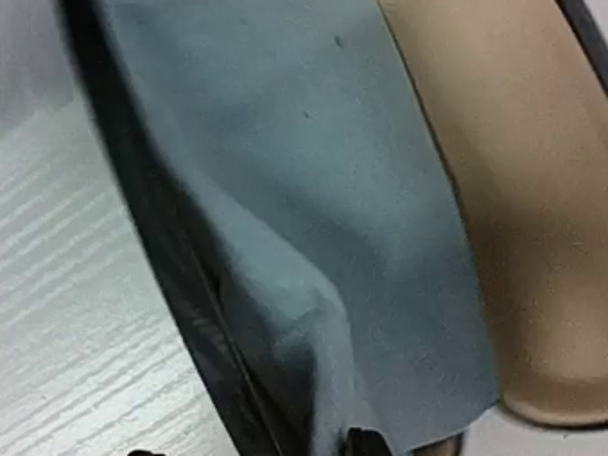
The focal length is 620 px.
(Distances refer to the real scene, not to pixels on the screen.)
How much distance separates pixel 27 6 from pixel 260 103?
0.080 metres

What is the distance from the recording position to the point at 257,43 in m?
0.125

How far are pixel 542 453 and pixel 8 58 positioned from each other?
178mm

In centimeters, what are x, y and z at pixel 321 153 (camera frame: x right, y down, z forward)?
(0.4, -1.5, 12.6)

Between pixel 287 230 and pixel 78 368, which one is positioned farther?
pixel 78 368

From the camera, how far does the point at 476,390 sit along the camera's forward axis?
0.132 meters

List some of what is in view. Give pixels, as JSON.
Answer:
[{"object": "case", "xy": [553, 164]}]

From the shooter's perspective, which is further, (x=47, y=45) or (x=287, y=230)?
(x=47, y=45)

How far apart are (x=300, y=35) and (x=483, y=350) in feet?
0.266

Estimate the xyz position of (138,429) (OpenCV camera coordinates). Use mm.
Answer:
(-41, 52, 149)

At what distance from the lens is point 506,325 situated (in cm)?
13.1

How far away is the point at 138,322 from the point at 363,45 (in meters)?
0.086

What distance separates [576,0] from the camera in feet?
0.492

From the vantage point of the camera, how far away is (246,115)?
0.399 ft

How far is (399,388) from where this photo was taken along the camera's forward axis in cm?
12.4

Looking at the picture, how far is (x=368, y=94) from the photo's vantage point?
0.133 metres

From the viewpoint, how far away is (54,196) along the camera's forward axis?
0.150m

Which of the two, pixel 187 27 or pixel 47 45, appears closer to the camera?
pixel 187 27
